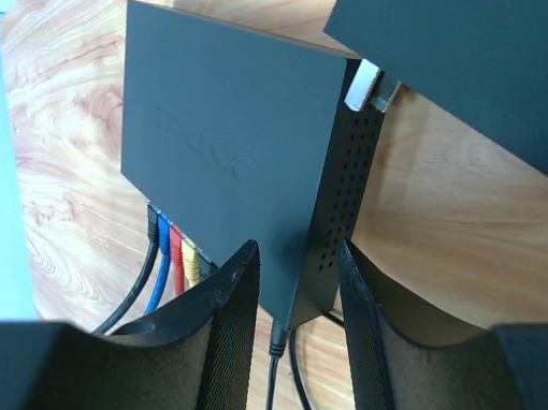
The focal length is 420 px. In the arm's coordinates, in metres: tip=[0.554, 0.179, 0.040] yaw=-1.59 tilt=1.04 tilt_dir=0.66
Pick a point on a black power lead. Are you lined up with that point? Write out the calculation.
Black power lead: at (153, 229)
Going straight down, the gripper lands at: (299, 251)
Offset right in the picture ~ -0.131 m
Offset up in the picture ~ -0.013 m, after correcting for the viewing angle (in raw pixels, the point is above the landing spot)
Picture right, in the arm's axes = (cos(yaw), sin(yaw)) = (cos(-1.59), sin(-1.59)) = (-0.019, -1.000)
Picture up, in the arm's axes = (-sin(yaw), cos(yaw)) = (1.000, -0.019)
Move = offset right * picture right + offset up * picture up = -0.131 * (-0.019, -1.000) + (-0.013) * (1.000, -0.019) = (-0.011, 0.131) m
Goal = tip + move = (0.554, 0.179) + (-0.011, 0.131) = (0.543, 0.310) m
Distance to move = sqrt((-0.011)**2 + 0.131**2) = 0.131 m
Lined up (within 0.02 m)? 0.131 >= 0.02, so no
